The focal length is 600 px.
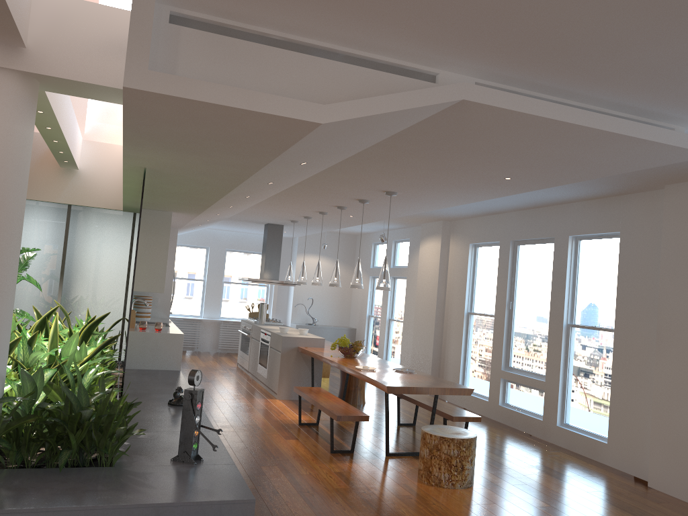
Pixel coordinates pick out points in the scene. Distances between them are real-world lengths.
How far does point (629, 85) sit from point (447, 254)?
6138mm

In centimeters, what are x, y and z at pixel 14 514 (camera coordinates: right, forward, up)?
(-152, 274, -118)

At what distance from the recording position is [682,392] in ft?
16.6

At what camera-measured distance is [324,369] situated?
33.0 feet

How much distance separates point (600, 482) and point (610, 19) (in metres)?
4.27

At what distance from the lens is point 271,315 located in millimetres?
12701

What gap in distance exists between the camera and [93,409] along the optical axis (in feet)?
11.5

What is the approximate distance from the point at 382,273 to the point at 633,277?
96.5 inches

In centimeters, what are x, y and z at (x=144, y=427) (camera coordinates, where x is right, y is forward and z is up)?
(-147, 439, -125)

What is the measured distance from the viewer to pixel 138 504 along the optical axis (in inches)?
115

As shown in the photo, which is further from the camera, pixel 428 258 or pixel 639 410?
pixel 428 258

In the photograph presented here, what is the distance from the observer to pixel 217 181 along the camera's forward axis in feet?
15.2

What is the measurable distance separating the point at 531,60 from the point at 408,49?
606 millimetres

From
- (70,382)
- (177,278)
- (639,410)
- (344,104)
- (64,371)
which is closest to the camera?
(344,104)

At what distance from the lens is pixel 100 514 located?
2.87 metres

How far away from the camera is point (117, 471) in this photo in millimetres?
3373

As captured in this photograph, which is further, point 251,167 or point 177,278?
point 177,278

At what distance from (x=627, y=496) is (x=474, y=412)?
3.24 m

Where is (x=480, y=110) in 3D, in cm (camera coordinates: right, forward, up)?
(73, 320, 79)

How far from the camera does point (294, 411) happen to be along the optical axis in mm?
7176

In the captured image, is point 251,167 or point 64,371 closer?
point 251,167

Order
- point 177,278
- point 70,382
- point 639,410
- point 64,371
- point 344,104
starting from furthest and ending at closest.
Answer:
point 177,278 → point 639,410 → point 64,371 → point 70,382 → point 344,104

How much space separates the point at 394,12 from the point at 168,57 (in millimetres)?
1021
